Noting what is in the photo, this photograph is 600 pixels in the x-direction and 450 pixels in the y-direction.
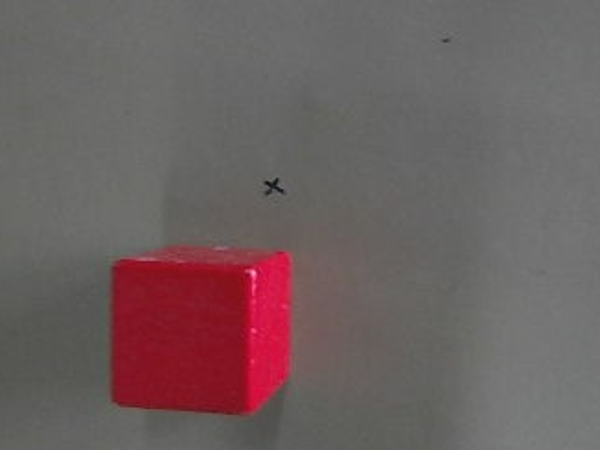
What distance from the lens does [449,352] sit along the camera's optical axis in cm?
31.7

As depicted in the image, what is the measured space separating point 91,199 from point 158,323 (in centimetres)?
8.0

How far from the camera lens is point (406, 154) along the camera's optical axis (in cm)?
31.5

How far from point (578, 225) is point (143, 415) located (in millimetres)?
184

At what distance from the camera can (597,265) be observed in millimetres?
302

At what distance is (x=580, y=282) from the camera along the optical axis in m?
0.304

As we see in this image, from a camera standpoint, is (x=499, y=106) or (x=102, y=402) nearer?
(x=499, y=106)

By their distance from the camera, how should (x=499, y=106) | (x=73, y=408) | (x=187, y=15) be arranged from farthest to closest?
1. (x=73, y=408)
2. (x=187, y=15)
3. (x=499, y=106)

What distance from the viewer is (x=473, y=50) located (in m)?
0.306

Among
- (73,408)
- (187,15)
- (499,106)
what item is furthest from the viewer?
(73,408)

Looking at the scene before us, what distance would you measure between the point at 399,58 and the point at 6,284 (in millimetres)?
180

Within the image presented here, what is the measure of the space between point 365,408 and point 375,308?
39mm

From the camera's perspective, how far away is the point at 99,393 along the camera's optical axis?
1.150 ft

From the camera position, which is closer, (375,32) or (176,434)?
(375,32)

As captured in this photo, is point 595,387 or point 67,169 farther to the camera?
point 67,169

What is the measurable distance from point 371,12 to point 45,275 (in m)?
0.164

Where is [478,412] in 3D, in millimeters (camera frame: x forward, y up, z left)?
(316, -70, -67)

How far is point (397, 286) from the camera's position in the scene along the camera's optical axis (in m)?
0.320

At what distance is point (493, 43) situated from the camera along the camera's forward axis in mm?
305

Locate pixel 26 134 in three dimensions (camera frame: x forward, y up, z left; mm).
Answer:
(349, 36, 107)

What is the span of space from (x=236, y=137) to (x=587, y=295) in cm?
14.4

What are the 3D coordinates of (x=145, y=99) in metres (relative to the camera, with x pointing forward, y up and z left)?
(0.336, 0.049, 0.059)

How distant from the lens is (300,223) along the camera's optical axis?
1.070 feet
